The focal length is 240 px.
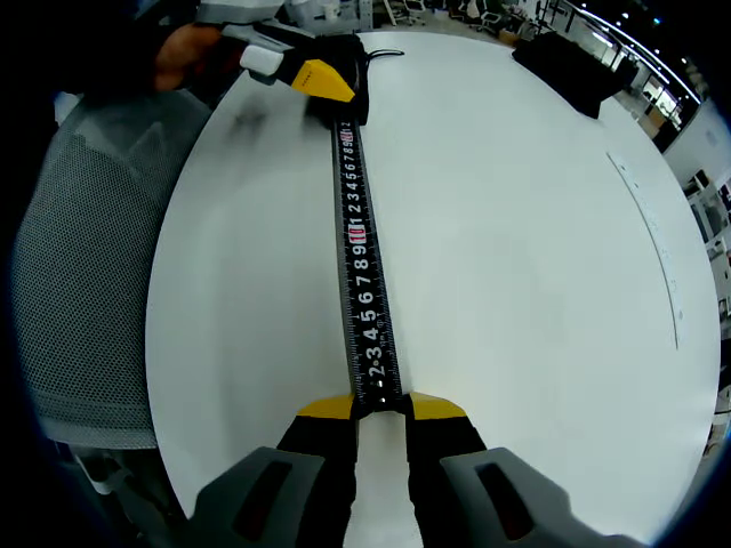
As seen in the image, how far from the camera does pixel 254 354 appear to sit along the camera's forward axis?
135 mm

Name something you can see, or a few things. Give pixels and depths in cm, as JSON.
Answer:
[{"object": "case", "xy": [358, 101], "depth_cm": 16.7}, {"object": "numbered blade", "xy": [363, 263], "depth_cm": 13.4}]

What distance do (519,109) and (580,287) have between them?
0.777 feet

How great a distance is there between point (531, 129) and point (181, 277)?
1.266 feet

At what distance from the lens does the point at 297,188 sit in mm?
173

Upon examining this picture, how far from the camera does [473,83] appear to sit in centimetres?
22.7

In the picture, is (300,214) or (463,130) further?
(463,130)

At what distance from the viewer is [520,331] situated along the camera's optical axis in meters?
0.132

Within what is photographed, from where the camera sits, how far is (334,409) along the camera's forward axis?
0.090 metres

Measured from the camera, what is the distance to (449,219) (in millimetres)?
158

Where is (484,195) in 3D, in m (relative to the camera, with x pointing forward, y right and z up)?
(0.164, 0.084, 0.065)

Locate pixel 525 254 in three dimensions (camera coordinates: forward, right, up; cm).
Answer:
(14.8, 10.8, 1.9)

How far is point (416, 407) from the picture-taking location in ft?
0.299

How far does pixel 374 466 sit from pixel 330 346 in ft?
0.258

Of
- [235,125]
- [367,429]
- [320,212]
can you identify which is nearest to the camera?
[367,429]

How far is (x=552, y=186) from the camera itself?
0.551 feet

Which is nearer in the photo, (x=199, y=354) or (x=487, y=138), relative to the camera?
(x=199, y=354)

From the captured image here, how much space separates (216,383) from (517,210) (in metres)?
0.254
